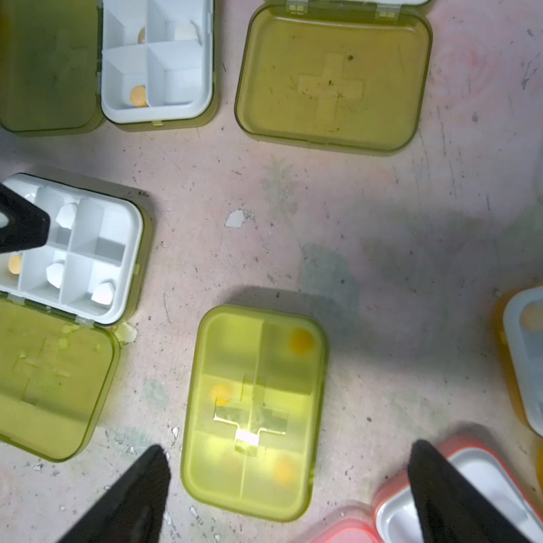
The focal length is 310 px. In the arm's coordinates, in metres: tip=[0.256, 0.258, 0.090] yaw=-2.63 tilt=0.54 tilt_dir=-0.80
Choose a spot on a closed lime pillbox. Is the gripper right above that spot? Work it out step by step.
Closed lime pillbox: pixel (256, 414)
Going straight down, the gripper lands at: (298, 396)
Error right in the image ~ -0.022 m
Error up in the image ~ -0.010 m
Image right, in the arm's axes = (cos(yaw), sin(yaw)) = (cos(-2.63), sin(-2.63)) = (-0.872, -0.490)
Image up, in the arm's axes = (-sin(yaw), cos(yaw)) = (0.490, -0.872)
Move = error right * image right + error up * image up = -0.022 * (-0.872, -0.490) + (-0.010) * (0.490, -0.872) = (0.014, 0.019) m
Target = tip + move = (0.256, 0.258) + (0.014, 0.019) = (0.270, 0.277) m
Distance to move = sqrt(0.014**2 + 0.019**2) = 0.024 m
Lined up (within 0.02 m)? 0.024 >= 0.02, so no
